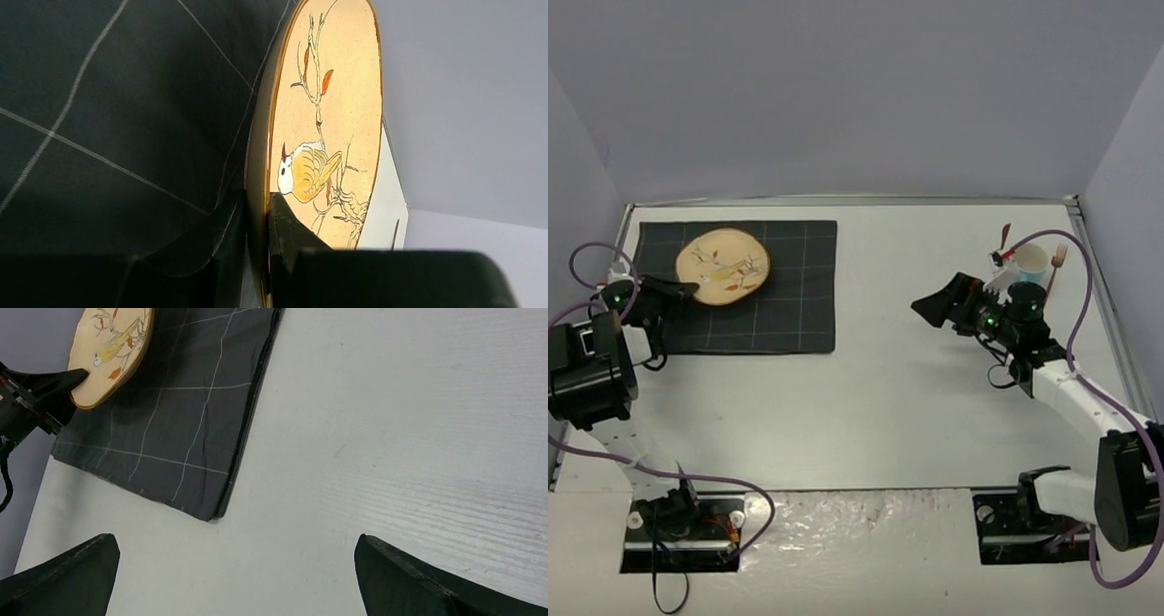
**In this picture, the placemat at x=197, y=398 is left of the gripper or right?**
Left

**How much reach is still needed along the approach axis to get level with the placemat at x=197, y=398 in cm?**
28.4 centimeters

